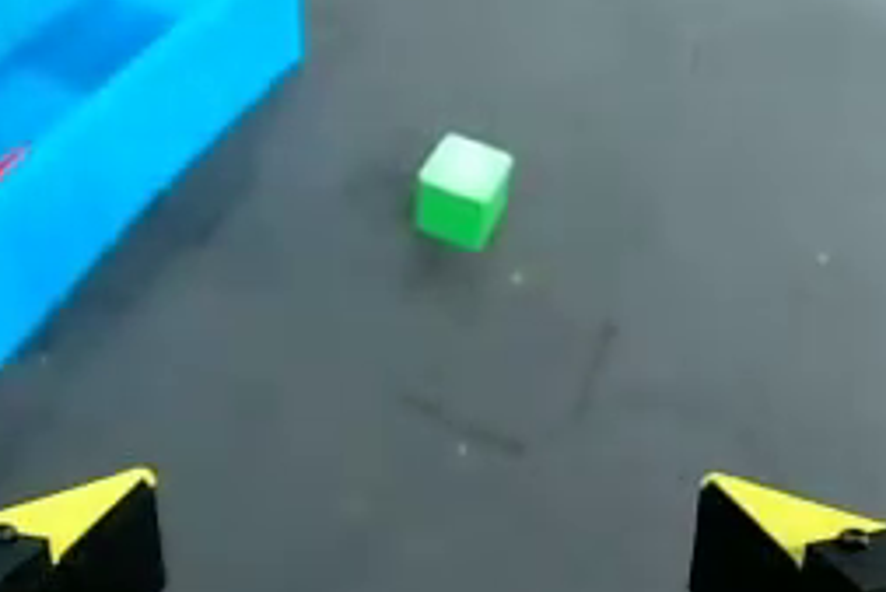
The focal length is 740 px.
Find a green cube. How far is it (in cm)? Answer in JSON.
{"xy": [471, 176], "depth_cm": 28.8}
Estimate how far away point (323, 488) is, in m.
0.230
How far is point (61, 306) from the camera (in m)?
0.267
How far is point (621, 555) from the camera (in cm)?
22.0
